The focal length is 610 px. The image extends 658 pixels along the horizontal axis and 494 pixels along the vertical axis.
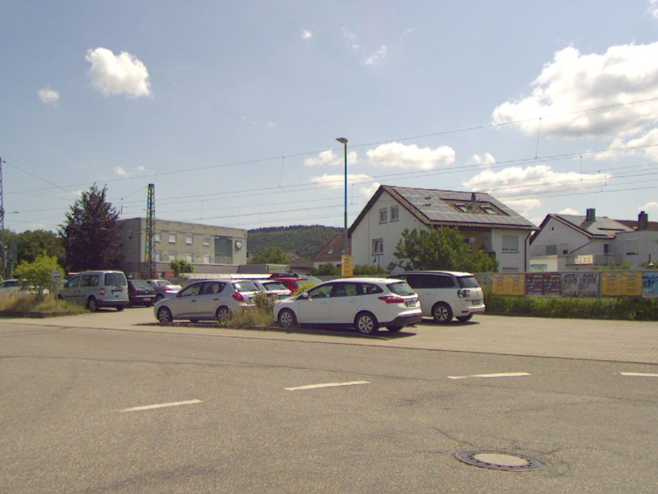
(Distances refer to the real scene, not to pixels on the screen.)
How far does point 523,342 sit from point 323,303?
18.2 ft

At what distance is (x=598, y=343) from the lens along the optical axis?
44.7ft

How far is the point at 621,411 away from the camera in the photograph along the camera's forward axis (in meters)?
7.44

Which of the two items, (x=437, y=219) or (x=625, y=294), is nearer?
(x=625, y=294)

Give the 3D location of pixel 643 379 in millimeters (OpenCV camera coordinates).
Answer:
(4662, 1922, 9816)

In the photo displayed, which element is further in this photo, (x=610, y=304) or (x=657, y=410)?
(x=610, y=304)

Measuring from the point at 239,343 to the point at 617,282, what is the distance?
588 inches

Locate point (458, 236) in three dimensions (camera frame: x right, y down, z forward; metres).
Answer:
(9.78, -0.79, 49.31)

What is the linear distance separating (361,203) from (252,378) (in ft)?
170

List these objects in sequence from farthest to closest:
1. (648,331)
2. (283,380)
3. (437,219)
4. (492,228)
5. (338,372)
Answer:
(492,228)
(437,219)
(648,331)
(338,372)
(283,380)

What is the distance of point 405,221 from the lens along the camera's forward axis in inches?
2176

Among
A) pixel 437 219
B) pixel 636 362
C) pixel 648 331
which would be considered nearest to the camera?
pixel 636 362

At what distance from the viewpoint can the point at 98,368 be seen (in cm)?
1055

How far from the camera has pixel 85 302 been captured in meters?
29.2

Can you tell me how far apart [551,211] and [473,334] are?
58.6m

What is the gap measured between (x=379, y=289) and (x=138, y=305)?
606 inches

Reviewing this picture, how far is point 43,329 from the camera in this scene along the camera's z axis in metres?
17.7

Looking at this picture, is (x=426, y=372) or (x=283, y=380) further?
(x=426, y=372)

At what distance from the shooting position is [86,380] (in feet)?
30.0

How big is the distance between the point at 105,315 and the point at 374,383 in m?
16.6

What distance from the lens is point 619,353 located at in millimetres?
12324

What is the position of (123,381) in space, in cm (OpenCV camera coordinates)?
(-313, 196, 896)

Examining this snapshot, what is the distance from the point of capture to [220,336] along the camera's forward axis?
15601 mm
